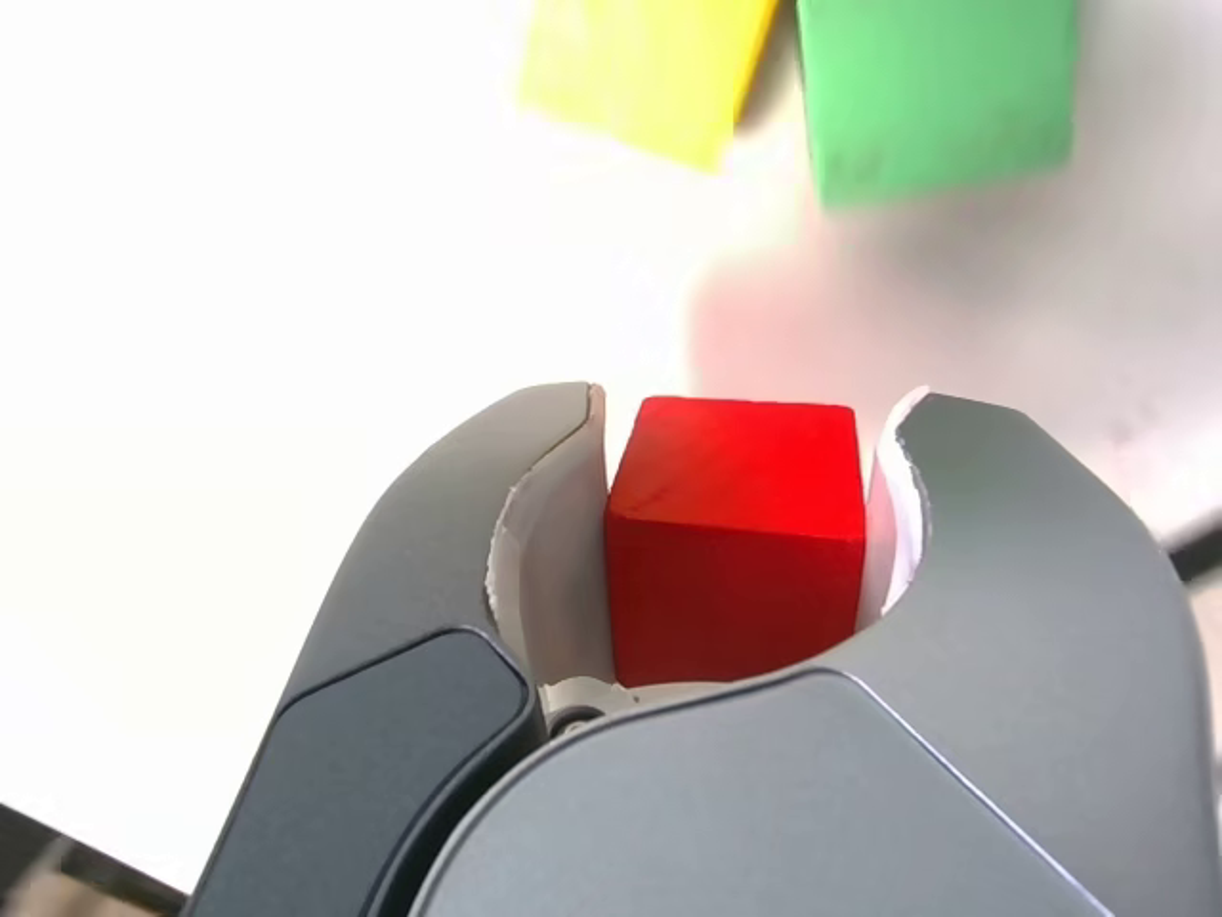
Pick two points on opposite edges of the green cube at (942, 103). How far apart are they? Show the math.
Real size ≈ 4.1 cm
Edges: (806, 103), (1072, 103)
Apparent size = 1072 - 806 = 266 px
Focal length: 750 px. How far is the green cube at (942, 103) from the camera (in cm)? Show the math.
Depth = focal length * real size / apparent size = 750 * 4.1 / 266 = 11.6 cm
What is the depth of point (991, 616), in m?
0.07
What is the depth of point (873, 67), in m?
0.12
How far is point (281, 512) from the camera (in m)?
0.26
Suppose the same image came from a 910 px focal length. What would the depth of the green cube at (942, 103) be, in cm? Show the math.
Depth = focal length * real size / apparent size = 910 * 4.1 / 266 = 14.0 cm
